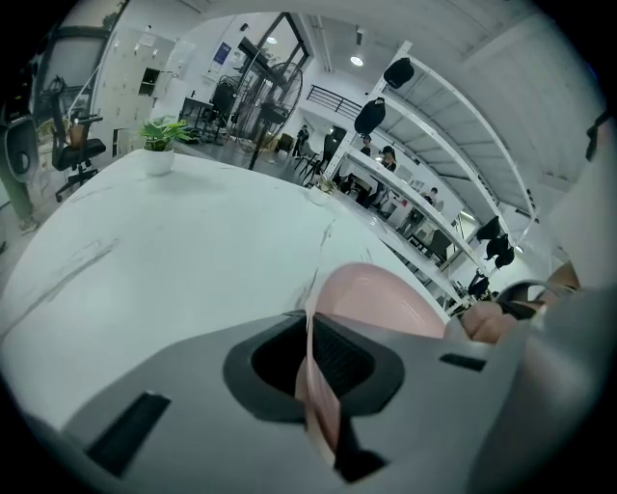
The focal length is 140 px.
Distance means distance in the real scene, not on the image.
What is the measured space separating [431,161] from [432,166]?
10.1 cm

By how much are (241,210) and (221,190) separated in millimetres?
67

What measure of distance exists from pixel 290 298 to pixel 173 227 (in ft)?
0.487

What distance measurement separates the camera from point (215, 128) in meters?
2.437

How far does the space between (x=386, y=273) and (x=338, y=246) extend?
10.1 centimetres

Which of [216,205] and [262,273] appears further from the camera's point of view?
[216,205]

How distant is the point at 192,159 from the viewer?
10.48 inches

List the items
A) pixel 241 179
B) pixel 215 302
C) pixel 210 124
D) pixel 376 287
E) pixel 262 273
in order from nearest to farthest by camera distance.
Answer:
pixel 215 302 < pixel 262 273 < pixel 376 287 < pixel 241 179 < pixel 210 124

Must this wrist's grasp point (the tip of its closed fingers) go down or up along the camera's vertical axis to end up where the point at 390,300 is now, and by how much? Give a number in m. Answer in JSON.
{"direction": "down", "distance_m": 0.032}

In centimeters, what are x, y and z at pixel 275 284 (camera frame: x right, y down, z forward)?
(-3.3, 4.1, 14.2)

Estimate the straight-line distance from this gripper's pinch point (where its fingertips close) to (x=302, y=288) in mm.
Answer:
46

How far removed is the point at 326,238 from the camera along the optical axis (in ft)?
0.901

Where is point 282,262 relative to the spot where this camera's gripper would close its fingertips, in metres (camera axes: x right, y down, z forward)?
(-0.037, -0.030, 0.060)

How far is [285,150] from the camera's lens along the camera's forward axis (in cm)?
380.1

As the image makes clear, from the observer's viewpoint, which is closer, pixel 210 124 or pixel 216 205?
pixel 216 205

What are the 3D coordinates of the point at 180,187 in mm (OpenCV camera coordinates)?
(-197, -87, 175)

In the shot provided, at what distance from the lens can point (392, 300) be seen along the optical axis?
190 mm

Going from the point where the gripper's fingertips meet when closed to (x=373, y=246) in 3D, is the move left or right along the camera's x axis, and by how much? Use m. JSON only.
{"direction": "right", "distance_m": 0.172}

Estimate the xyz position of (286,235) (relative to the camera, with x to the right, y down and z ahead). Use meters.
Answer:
(-0.032, -0.011, 0.218)

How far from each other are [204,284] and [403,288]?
0.827ft

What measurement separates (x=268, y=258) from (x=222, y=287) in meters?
0.064

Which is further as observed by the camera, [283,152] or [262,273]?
[283,152]

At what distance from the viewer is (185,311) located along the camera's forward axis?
8.1cm

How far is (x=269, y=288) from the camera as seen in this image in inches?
5.28

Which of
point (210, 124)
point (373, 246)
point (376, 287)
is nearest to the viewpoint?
point (376, 287)

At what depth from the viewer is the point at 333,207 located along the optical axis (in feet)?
1.553

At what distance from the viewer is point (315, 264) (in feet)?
0.649
